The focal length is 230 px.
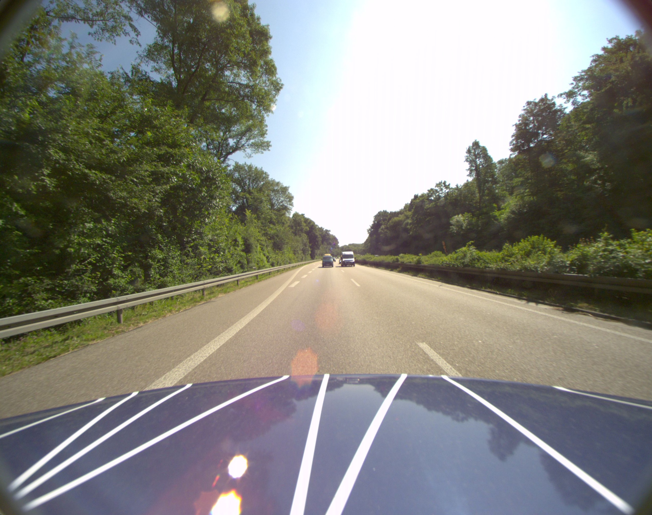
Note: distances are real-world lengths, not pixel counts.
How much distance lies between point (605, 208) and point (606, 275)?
22.6 meters

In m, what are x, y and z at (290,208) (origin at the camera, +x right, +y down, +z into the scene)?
(-11.13, -15.47, 69.21)

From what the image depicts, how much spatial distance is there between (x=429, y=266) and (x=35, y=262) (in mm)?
16996

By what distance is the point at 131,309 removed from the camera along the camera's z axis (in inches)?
236

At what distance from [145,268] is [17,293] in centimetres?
358

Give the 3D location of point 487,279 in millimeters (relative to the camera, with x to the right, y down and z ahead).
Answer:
(6770, 797, 9648)

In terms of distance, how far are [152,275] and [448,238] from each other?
5005 cm

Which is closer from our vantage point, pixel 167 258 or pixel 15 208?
pixel 15 208

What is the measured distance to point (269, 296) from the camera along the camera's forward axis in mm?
10477

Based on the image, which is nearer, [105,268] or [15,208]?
[15,208]

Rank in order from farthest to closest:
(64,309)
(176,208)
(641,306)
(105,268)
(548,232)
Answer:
(548,232) → (176,208) → (105,268) → (64,309) → (641,306)

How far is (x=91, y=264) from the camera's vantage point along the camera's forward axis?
6.97 m

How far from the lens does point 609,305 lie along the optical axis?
5757 mm

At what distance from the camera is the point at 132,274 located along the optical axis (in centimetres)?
802

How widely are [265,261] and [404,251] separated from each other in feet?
177

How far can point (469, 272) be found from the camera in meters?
11.0

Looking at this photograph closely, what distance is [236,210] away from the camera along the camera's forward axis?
70760 millimetres

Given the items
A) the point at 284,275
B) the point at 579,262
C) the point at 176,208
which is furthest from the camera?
the point at 284,275

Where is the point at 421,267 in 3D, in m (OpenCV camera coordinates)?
(6.83, 0.51, 16.60)

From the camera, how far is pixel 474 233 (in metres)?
38.8

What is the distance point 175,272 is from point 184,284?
798 mm

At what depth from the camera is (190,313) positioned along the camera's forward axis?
739 centimetres

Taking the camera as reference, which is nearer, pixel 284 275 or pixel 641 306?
pixel 641 306
